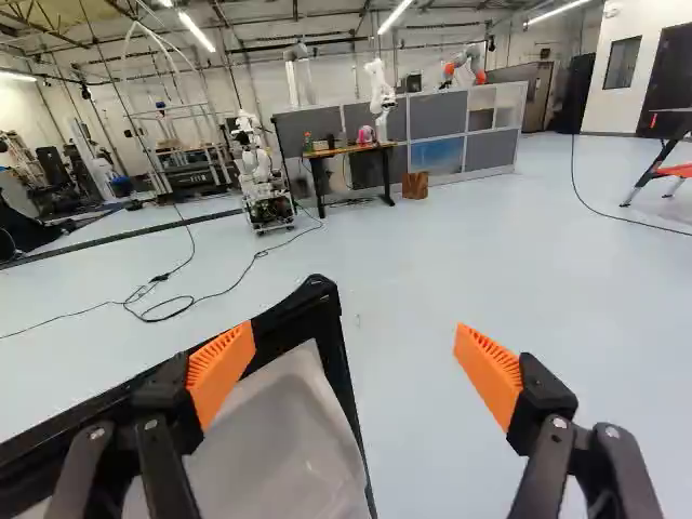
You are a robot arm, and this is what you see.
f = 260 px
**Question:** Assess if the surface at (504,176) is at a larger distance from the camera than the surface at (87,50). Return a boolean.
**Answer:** False

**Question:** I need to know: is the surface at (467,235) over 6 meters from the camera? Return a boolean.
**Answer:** False

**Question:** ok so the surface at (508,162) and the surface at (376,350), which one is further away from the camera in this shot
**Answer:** surface at (508,162)

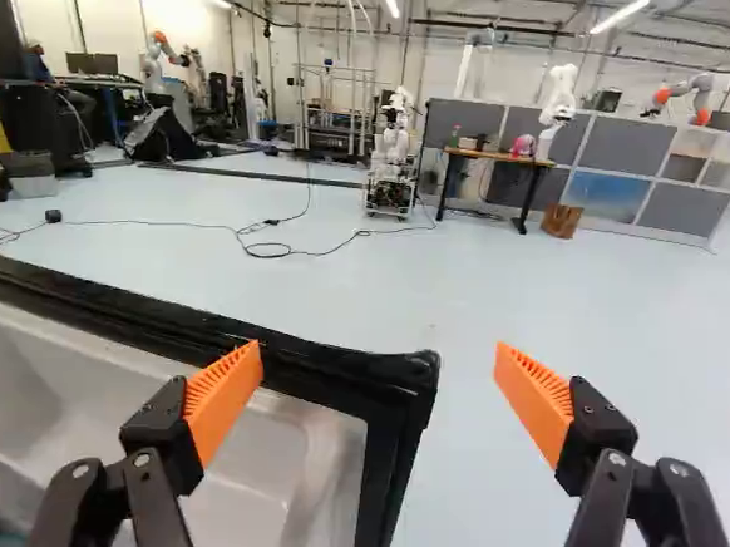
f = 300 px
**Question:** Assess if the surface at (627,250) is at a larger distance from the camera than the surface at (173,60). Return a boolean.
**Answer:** False

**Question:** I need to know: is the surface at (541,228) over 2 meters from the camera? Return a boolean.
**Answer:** True

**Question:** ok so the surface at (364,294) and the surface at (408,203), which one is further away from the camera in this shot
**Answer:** surface at (408,203)

